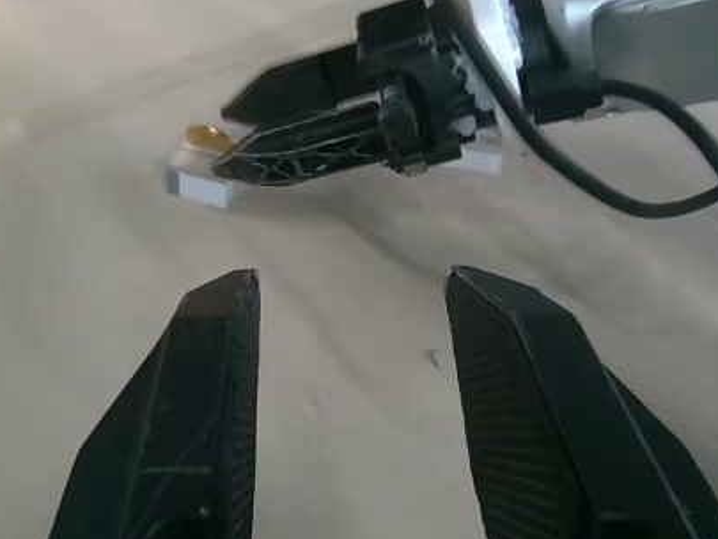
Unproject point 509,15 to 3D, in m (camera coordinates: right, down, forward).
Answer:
(0.052, -0.089, 0.246)

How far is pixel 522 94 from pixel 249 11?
0.235m

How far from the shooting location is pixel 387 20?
0.250m

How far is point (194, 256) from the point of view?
29.3 cm

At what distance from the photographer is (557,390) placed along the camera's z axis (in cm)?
7.0

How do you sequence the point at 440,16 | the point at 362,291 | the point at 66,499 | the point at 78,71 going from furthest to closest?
1. the point at 78,71
2. the point at 362,291
3. the point at 440,16
4. the point at 66,499

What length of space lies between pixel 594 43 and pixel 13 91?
11.15 inches

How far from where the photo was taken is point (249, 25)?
0.417 metres

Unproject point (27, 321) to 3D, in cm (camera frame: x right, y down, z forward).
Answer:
(-12.9, 2.1, 26.2)

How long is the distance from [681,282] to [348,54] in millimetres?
181

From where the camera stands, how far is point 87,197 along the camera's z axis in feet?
1.009

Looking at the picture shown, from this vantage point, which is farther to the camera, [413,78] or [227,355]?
[413,78]

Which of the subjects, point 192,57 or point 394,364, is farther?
point 192,57

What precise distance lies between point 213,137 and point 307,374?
0.134 meters

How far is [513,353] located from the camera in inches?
3.05

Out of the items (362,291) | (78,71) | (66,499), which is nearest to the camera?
(66,499)

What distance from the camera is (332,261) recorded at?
0.989ft

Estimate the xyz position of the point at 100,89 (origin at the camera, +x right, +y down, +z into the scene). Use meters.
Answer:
(-0.138, -0.096, 0.359)

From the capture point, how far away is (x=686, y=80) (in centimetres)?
25.2

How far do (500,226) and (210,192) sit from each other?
13.5 cm

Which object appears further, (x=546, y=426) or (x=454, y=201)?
(x=454, y=201)

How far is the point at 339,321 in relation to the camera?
282mm

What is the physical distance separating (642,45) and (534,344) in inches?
8.08
